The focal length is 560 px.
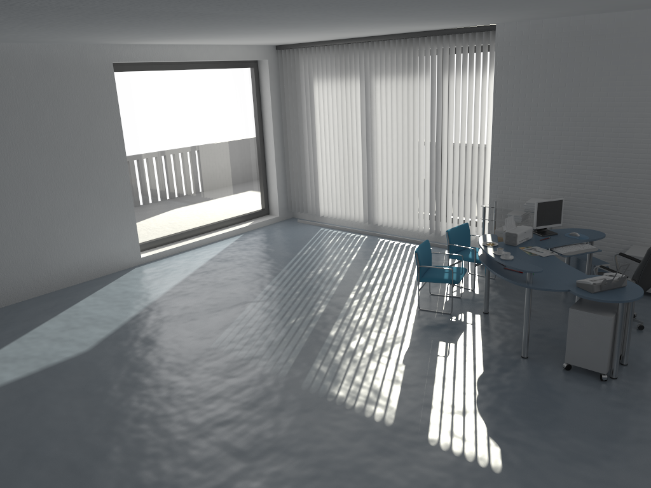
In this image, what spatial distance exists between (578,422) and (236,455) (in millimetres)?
2629

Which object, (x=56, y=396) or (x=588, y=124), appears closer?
(x=56, y=396)

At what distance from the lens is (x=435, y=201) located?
9360mm

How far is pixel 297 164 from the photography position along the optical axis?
34.2ft

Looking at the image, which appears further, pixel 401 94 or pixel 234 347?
pixel 401 94

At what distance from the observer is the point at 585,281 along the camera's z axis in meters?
4.91

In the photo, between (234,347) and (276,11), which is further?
(234,347)

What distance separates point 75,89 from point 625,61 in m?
6.87

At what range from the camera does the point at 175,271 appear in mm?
8264

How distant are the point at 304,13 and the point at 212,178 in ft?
17.2

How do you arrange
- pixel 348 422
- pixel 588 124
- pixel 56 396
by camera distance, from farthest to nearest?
pixel 588 124 → pixel 56 396 → pixel 348 422

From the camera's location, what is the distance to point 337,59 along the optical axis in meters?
9.32

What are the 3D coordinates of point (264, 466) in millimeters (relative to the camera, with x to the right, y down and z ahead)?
(-440, 1593, 4042)

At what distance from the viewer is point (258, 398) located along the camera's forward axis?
4.90 meters

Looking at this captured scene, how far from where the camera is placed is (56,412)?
15.8 ft

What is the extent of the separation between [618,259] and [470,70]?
10.5 feet

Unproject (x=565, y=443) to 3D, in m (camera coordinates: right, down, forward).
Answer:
(1.76, 1.46, 4.13)

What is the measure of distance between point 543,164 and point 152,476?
6.03 m

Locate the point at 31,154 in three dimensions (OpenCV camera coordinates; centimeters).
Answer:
(-376, -114, 720)

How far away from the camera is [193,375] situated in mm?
5325

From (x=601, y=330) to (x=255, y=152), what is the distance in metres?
7.22

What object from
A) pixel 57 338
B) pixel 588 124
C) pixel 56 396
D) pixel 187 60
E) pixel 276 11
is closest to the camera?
pixel 276 11

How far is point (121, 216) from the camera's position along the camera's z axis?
8.29m
